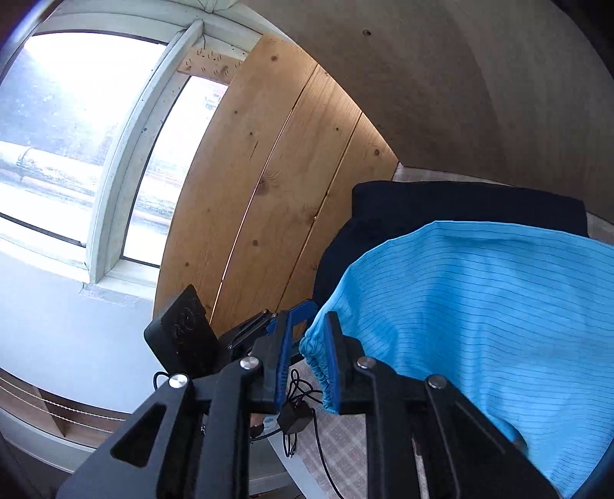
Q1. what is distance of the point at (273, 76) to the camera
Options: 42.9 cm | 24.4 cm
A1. 24.4 cm

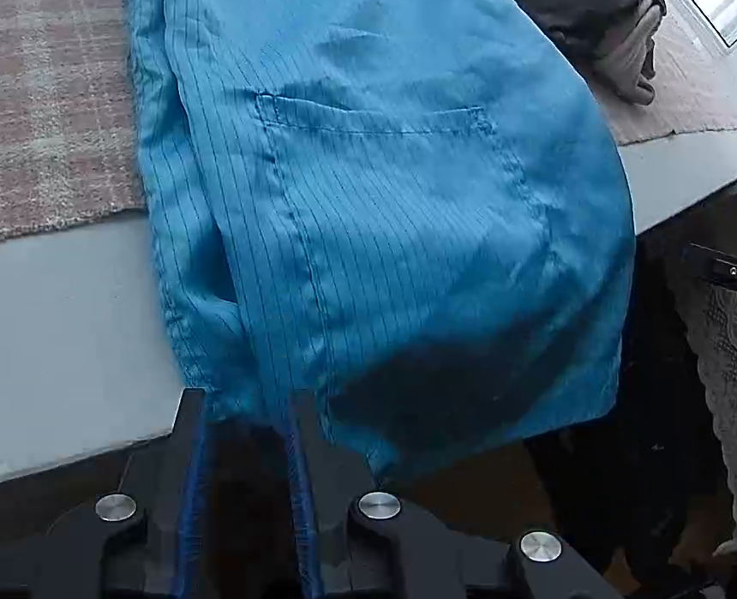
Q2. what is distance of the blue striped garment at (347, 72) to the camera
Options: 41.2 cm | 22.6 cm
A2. 22.6 cm

